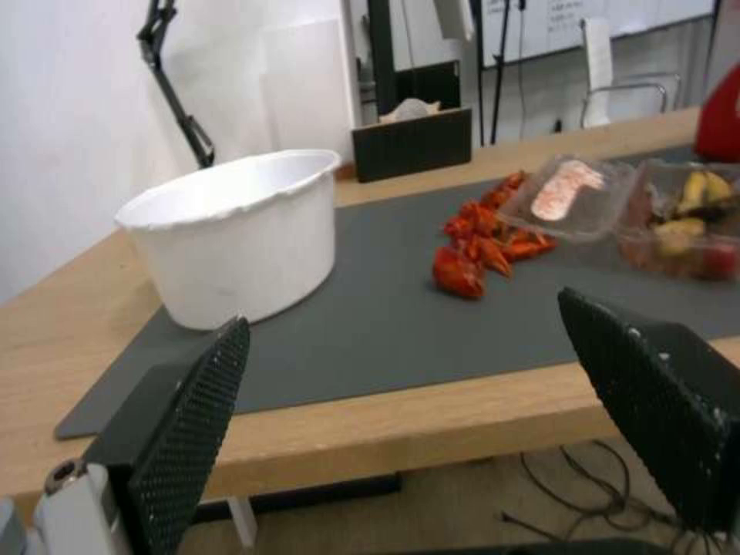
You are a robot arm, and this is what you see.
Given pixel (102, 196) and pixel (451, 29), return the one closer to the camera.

Pixel (102, 196).

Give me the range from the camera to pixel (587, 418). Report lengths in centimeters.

22.0 cm.

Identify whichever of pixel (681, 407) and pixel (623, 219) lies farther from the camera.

Pixel (623, 219).

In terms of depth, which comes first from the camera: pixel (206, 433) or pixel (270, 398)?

Pixel (206, 433).

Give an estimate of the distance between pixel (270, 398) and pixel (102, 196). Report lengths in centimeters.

83.9 cm.

